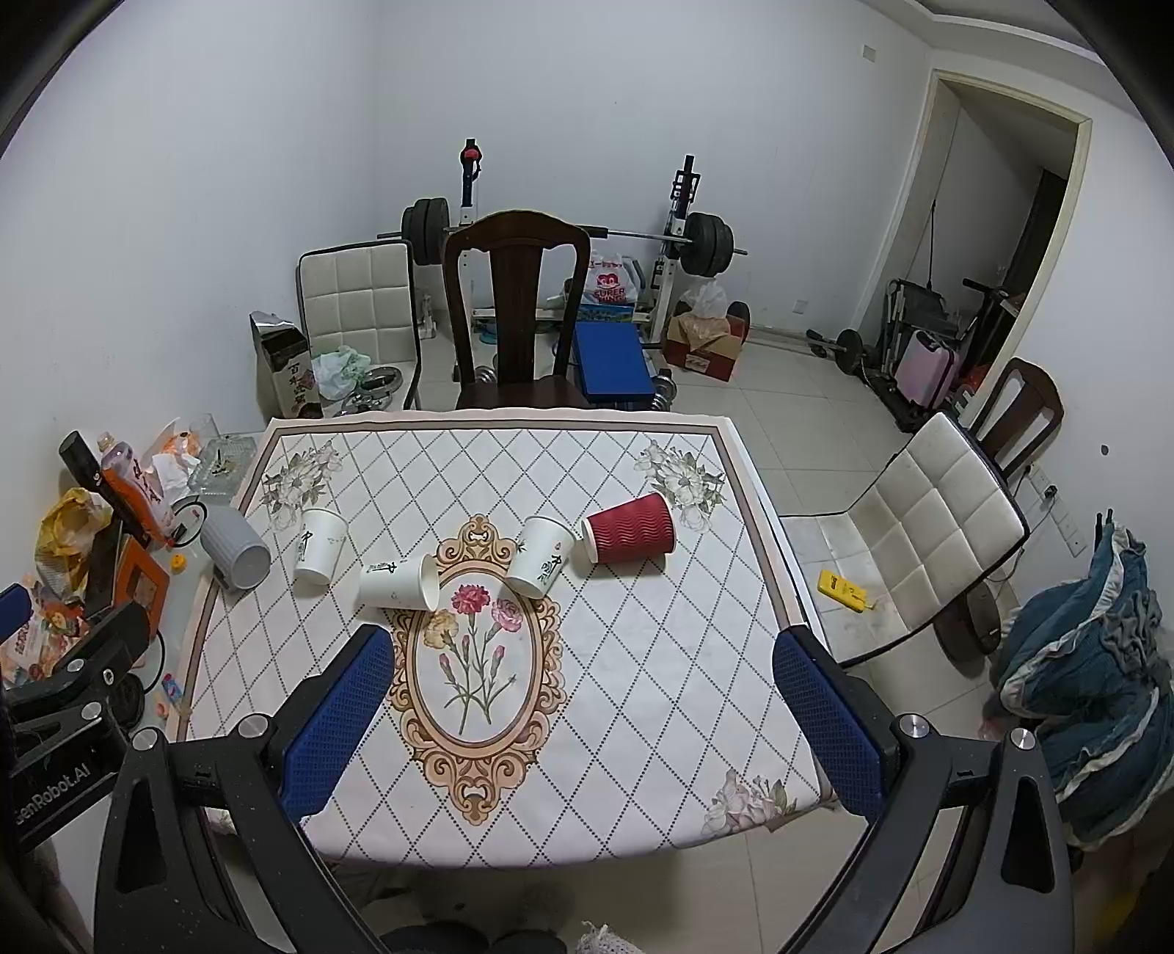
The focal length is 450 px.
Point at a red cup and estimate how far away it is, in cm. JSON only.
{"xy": [637, 528], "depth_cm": 58.5}
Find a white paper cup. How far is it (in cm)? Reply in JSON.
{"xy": [544, 541], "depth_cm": 56.4}
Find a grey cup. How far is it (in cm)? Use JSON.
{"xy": [238, 555], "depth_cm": 47.8}
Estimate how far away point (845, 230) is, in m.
2.124
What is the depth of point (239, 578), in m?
0.491
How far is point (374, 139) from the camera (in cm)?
147.0
